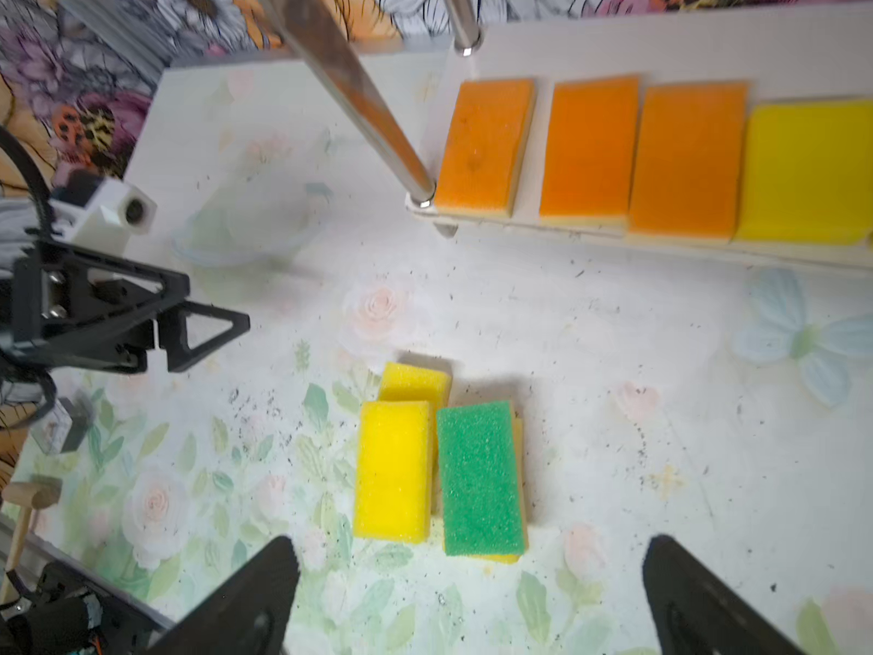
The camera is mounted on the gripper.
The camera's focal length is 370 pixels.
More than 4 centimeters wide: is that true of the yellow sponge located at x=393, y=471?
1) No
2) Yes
2) Yes

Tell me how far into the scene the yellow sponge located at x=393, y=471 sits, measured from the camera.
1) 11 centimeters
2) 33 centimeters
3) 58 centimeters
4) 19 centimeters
2) 33 centimeters

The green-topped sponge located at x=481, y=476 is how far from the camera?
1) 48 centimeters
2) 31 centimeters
2) 31 centimeters

